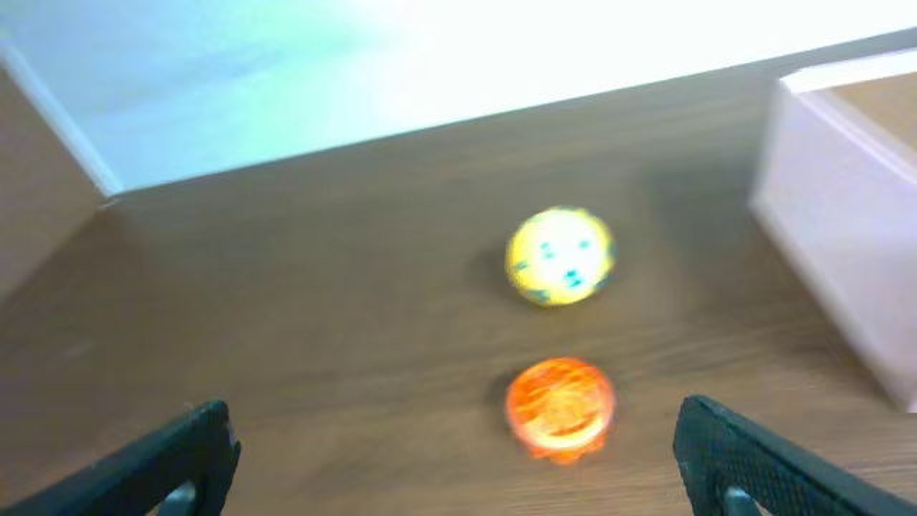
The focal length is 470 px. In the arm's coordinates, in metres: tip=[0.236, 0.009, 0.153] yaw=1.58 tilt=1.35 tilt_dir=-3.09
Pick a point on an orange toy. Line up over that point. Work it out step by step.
Orange toy: pixel (562, 394)
Going straight down, the gripper lands: below the picture
Gap right in the picture ~ 0.030 m
Gap up in the picture ~ 0.093 m
Picture right, in the arm's axes = (cos(yaw), sin(yaw)) = (cos(1.58), sin(1.58)) = (-0.009, 1.000)
Picture up, in the arm's axes = (-sin(yaw), cos(yaw)) = (-1.000, -0.009)
Move = gap right * picture right + gap up * picture up = 0.030 * (-0.009, 1.000) + 0.093 * (-1.000, -0.009) = (-0.093, 0.029) m
New position = tip + move = (0.236, 0.009) + (-0.093, 0.029) = (0.143, 0.038) m
Length of the move = sqrt((-0.093)**2 + 0.029**2) = 0.097 m
Lined up before moving (within 0.02 m)? 0.097 >= 0.02, so no
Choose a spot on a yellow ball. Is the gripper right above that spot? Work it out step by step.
Yellow ball: pixel (562, 252)
Going straight down, the gripper lands: below the picture
Gap right in the picture ~ 0.046 m
Gap up in the picture ~ 0.175 m
Picture right, in the arm's axes = (cos(yaw), sin(yaw)) = (cos(1.58), sin(1.58)) = (-0.009, 1.000)
Picture up, in the arm's axes = (-sin(yaw), cos(yaw)) = (-1.000, -0.009)
Move = gap right * picture right + gap up * picture up = 0.046 * (-0.009, 1.000) + 0.175 * (-1.000, -0.009) = (-0.175, 0.044) m
New position = tip + move = (0.236, 0.009) + (-0.175, 0.044) = (0.061, 0.053) m
Length of the move = sqrt((-0.175)**2 + 0.044**2) = 0.180 m
Lined up (within 0.02 m)? 0.180 >= 0.02, so no
